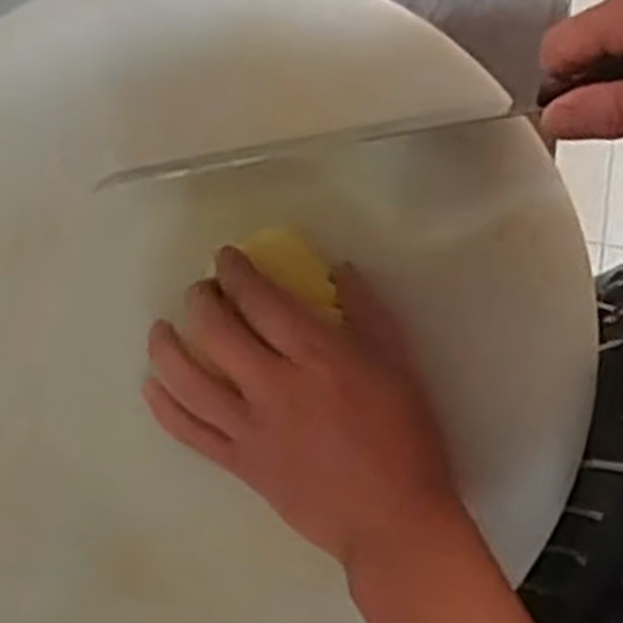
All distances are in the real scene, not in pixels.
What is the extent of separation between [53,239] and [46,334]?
0.049 meters

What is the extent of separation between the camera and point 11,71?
0.510m

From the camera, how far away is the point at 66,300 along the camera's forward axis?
51.5 cm

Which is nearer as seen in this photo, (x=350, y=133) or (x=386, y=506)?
(x=386, y=506)

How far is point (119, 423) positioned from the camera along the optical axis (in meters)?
0.509

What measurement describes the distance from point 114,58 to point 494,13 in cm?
20.6

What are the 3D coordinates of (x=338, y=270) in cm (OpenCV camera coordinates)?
(1.3, -2.0, 49.9)

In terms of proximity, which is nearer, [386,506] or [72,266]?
[386,506]

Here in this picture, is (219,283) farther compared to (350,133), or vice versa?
(350,133)

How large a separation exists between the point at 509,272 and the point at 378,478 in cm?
13.4

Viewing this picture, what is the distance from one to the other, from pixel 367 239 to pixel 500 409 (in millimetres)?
103

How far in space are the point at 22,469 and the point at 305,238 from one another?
175 millimetres

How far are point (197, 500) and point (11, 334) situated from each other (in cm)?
12.3

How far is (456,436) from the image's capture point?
0.484m

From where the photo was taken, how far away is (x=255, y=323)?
45.2 cm

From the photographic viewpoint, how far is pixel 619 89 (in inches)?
16.00

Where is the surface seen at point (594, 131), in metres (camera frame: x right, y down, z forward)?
(0.117, -0.074, 0.417)

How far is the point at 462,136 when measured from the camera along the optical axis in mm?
514

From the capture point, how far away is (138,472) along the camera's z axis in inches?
19.79

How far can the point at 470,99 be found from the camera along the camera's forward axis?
20.24 inches

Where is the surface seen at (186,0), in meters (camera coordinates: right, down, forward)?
(-0.065, -0.161, 0.510)
